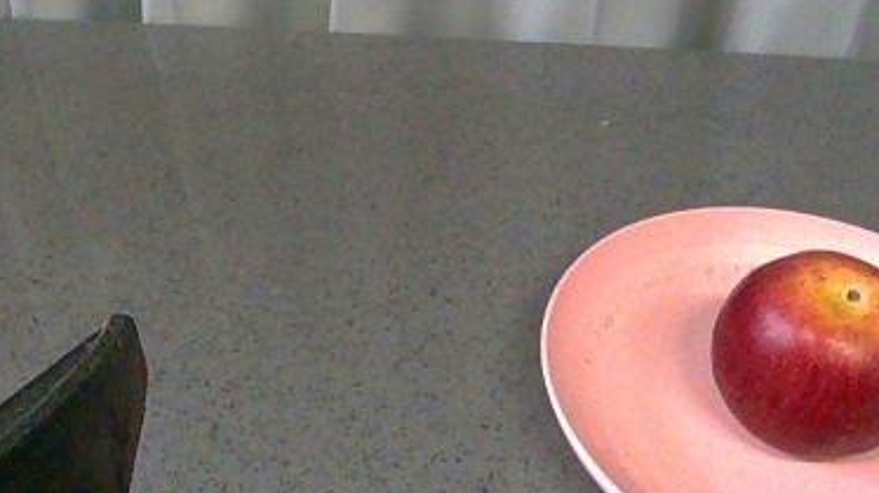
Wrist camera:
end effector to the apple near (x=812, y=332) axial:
195 mm.
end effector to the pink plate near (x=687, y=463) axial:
189 mm.
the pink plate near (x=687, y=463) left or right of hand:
Right.
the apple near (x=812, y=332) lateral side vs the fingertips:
Right.
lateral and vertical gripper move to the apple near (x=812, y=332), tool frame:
Right: 137 mm, down: 163 mm.
